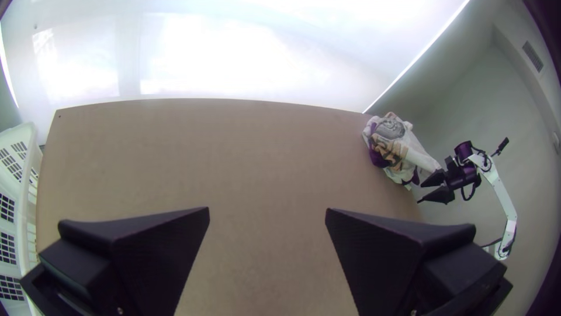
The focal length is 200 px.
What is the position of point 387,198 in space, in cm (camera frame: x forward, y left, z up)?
(60.7, -42.5, -12.6)

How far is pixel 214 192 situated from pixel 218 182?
24mm

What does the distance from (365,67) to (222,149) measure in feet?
2.793

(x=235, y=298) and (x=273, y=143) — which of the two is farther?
(x=273, y=143)

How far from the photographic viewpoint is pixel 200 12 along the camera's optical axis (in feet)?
1.515

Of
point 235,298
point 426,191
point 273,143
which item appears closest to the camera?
point 235,298

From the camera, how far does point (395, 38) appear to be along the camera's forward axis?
0.686 meters

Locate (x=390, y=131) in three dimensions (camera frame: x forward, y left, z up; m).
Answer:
(0.629, -0.450, 0.111)

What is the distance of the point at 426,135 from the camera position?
144.3cm

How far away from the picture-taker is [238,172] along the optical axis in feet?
1.402

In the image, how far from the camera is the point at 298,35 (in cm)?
63.8

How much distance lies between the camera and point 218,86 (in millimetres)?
759

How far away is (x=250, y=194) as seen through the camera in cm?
41.3

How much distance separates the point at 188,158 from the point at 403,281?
1.343ft

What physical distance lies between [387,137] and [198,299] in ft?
2.388

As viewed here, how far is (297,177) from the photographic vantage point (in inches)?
19.14

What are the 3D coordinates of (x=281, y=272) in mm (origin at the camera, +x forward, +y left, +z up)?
(349, -29, -215)

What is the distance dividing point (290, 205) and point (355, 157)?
33.5 centimetres

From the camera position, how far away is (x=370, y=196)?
56.9 centimetres

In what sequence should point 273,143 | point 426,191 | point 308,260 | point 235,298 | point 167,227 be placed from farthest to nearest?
point 426,191
point 273,143
point 308,260
point 235,298
point 167,227

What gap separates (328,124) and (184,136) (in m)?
0.467

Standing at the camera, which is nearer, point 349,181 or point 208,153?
point 208,153

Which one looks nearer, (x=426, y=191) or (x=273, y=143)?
(x=273, y=143)
